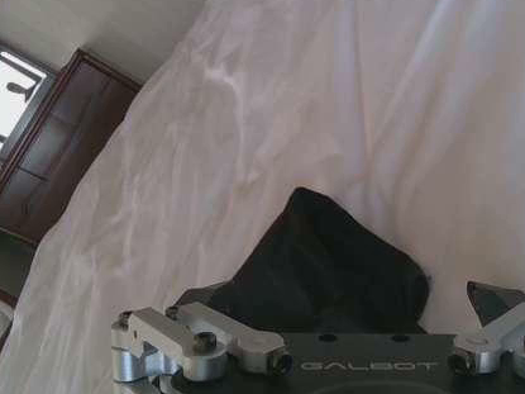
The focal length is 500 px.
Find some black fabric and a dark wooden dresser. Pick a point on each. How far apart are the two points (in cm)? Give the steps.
Black fabric: pixel (318, 274), depth ≈ 30.6 cm
Dark wooden dresser: pixel (87, 98), depth ≈ 282.6 cm
Offset across the image ≈ 146.7 cm
Depth offset = 282.6 − 30.6 = 252.0 cm
Straight-line distance = √(offset across the image² + depth offset²) = √(146.7² + 252.0²) = 291.6 cm
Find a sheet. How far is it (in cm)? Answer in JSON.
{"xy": [499, 72], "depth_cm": 28.4}
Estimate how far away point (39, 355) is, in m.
0.859
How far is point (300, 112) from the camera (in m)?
0.466
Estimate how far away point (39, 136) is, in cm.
278.8
